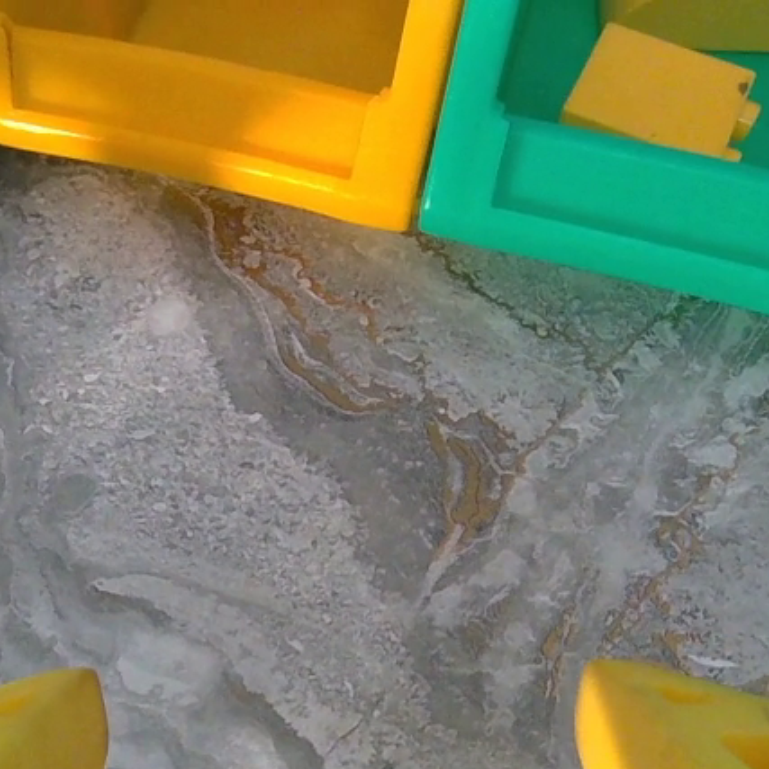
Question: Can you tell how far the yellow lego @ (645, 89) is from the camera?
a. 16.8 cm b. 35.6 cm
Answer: a

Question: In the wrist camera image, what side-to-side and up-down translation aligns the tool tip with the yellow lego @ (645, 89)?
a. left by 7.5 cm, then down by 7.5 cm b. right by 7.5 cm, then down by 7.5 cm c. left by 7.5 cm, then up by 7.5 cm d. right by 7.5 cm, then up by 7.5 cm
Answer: d

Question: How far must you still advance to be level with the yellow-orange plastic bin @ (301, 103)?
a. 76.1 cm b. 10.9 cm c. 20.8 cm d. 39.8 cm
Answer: b

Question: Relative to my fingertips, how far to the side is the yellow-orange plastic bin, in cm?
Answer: Left by 0.8 cm.

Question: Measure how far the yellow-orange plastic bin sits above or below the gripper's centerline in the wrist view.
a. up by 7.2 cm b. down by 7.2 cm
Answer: a

